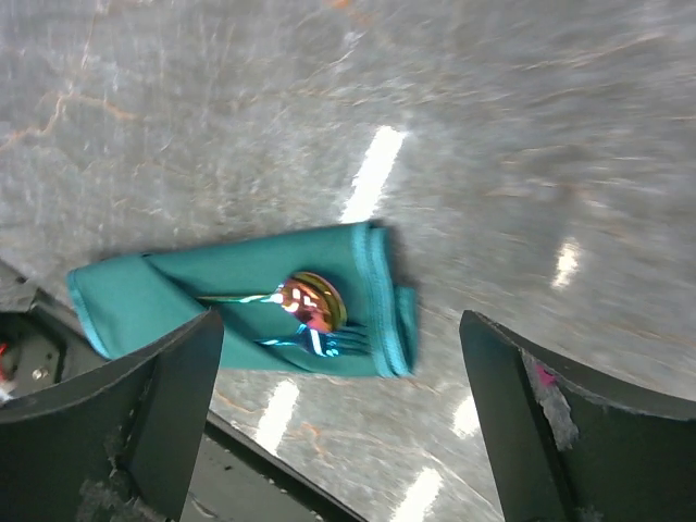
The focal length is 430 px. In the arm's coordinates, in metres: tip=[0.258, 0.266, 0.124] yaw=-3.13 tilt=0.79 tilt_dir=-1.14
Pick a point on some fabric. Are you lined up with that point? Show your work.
Fabric: pixel (132, 299)
Going straight down, the gripper lands at: (412, 269)
Gap right in the image ≈ -0.203 m
Gap up in the image ≈ -0.031 m
Image right, in the arm's axes = (cos(yaw), sin(yaw)) = (cos(-3.13), sin(-3.13)) = (-1.000, -0.012)
Image up, in the arm's axes = (-sin(yaw), cos(yaw)) = (0.012, -1.000)
Move = gap right * image right + gap up * image up = -0.203 * (-1.000, -0.012) + (-0.031) * (0.012, -1.000) = (0.203, 0.033) m
Goal = tip + move = (0.258, 0.266) + (0.203, 0.033) = (0.461, 0.299) m
Length of the move = sqrt(0.203^2 + 0.033^2) = 0.206 m
Lined up (within 0.02 m)? 0.206 >= 0.02, so no
